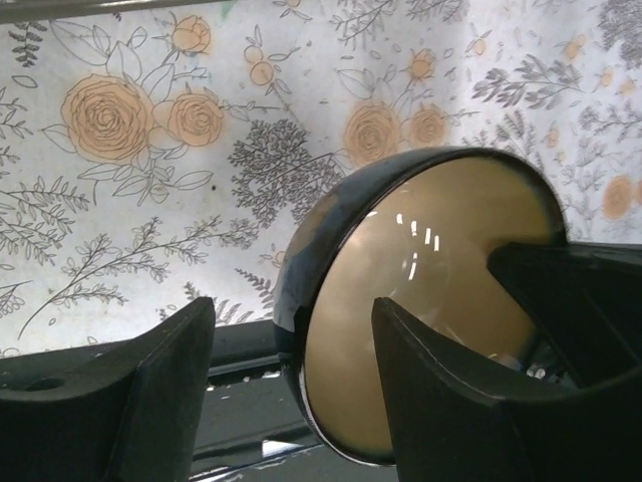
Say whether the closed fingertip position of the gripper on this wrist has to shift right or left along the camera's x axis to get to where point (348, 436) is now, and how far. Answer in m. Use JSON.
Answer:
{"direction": "right", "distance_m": 0.019}

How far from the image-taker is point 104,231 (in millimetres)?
208

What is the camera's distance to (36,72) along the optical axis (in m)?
0.182

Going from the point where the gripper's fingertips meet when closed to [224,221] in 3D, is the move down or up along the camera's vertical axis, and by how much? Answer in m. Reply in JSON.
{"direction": "up", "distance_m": 0.031}

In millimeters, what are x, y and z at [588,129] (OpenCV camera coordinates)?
(211, -89, 350)

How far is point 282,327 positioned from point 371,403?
61 millimetres

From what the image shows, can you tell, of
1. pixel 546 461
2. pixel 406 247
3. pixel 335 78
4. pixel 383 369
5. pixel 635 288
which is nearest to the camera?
pixel 546 461

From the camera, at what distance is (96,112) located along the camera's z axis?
0.642ft

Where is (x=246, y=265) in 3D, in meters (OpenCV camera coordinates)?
(-0.043, 0.014, 0.246)

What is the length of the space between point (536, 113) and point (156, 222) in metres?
0.274

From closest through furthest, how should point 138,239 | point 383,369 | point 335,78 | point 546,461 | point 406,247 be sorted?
point 546,461 → point 383,369 → point 406,247 → point 138,239 → point 335,78

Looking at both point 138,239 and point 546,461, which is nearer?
point 546,461

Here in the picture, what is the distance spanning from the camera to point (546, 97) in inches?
12.66

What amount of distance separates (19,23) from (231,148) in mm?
104

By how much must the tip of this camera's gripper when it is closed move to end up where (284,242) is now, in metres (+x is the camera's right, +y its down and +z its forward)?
(-0.013, -0.019, 0.105)

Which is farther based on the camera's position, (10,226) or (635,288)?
(10,226)

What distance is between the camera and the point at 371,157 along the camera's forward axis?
267mm

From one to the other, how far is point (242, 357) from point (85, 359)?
86 millimetres

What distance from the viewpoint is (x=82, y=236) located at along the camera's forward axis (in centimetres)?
20.4

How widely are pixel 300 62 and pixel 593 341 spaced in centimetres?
19.0

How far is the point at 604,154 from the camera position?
36.6 cm

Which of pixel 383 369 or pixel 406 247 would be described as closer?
pixel 383 369

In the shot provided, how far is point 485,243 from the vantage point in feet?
0.627

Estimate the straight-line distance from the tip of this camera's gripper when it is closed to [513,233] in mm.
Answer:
100

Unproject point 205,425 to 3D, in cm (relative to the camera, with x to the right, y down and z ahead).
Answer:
(-7.0, 11.1, 25.5)

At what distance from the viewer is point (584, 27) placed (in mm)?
323

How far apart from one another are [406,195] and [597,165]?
278 millimetres
